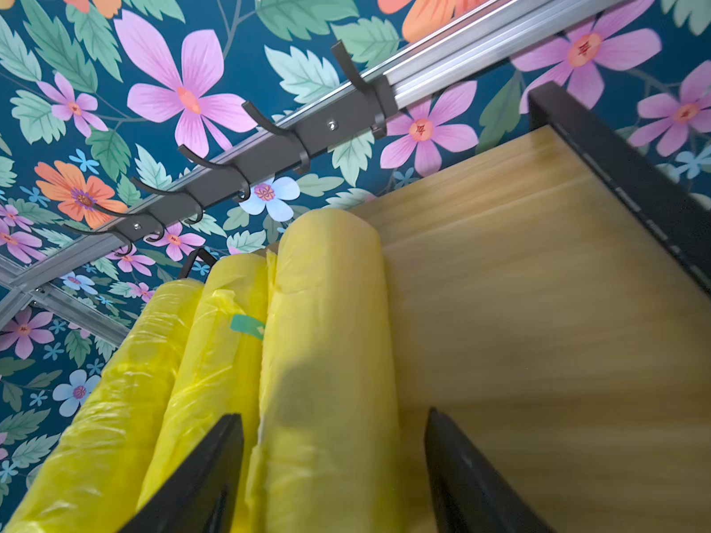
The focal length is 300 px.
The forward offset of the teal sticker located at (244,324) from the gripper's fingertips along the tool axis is 5.7 centimeters.
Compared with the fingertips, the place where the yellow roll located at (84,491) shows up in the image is lower.
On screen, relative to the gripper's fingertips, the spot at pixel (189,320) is higher.
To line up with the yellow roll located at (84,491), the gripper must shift left.
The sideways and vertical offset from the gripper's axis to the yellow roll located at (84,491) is 10.1 centimeters left and 4.7 centimeters down.
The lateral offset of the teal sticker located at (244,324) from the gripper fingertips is 4.1 centimeters left.
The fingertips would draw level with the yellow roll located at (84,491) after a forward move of 0.7 centimeters.
